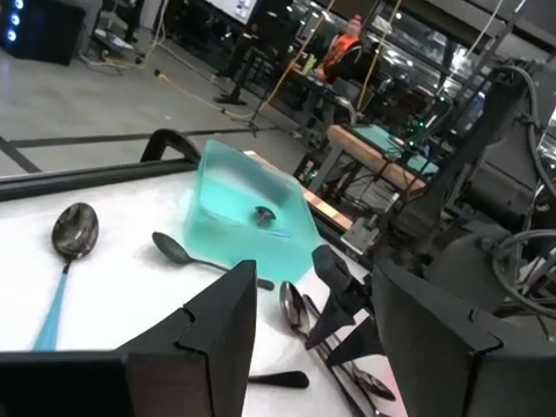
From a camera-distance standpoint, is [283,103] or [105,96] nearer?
[105,96]

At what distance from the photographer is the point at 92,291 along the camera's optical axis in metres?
0.343

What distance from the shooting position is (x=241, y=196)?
671 millimetres

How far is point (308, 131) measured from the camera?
13.263 ft

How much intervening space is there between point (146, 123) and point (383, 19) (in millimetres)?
3043

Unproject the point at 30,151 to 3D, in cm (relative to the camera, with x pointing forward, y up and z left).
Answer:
(182.5, 28.0, 120.6)

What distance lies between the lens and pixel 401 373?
0.278 feet

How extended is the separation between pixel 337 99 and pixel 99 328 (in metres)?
3.507

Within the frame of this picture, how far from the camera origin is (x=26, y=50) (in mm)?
2633

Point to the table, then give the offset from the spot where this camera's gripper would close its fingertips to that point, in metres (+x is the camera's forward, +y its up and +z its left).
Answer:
(138,295), offset (0.258, -0.066, 0.148)

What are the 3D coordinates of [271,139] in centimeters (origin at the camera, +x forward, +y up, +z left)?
(396.8, 72.6, 6.6)

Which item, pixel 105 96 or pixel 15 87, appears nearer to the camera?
pixel 15 87

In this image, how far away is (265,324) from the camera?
426mm

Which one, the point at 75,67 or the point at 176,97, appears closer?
the point at 75,67

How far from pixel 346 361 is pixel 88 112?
8.519 ft

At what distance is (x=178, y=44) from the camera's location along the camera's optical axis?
16.603ft

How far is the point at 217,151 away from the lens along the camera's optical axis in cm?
65.1

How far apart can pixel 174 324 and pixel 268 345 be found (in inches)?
13.95
